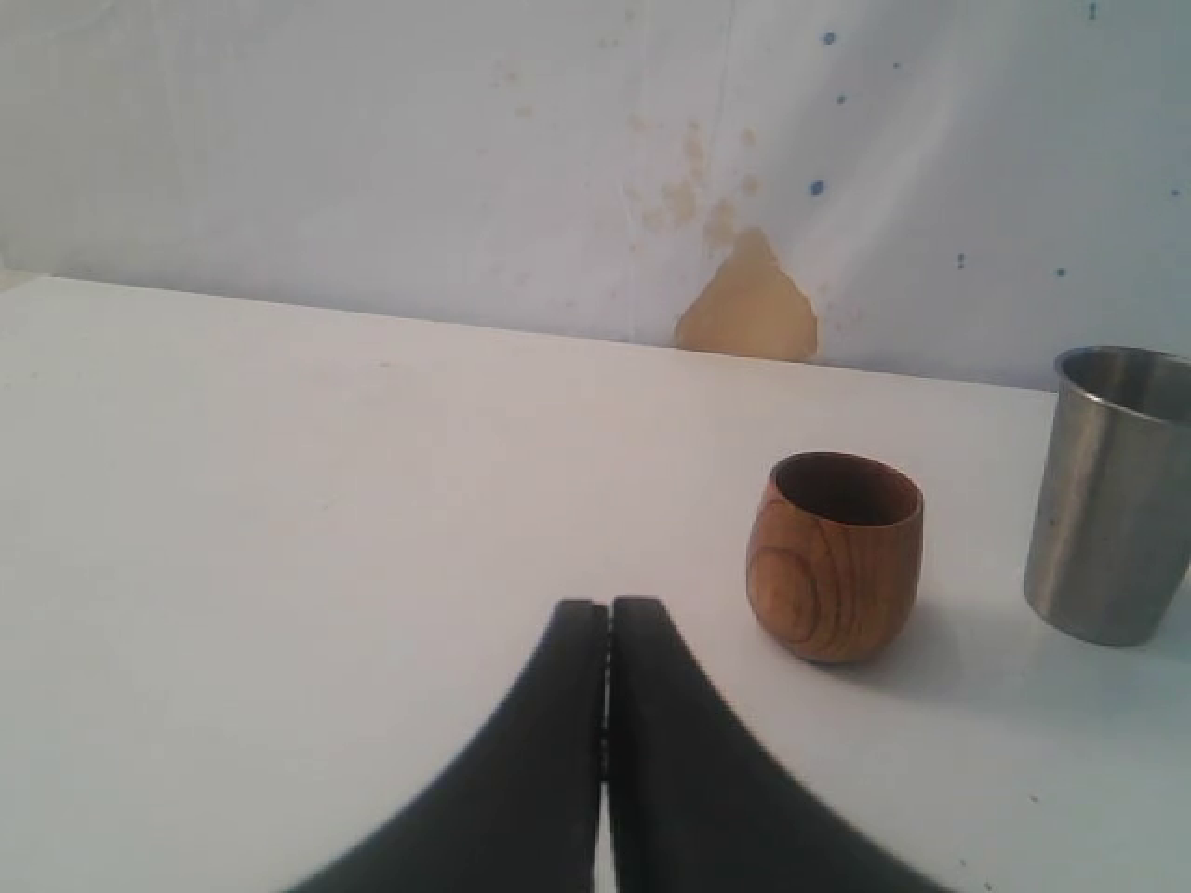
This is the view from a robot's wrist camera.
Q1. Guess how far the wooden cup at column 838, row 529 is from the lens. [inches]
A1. about 12.0 in

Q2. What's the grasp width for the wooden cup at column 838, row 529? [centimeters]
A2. about 5.9 cm

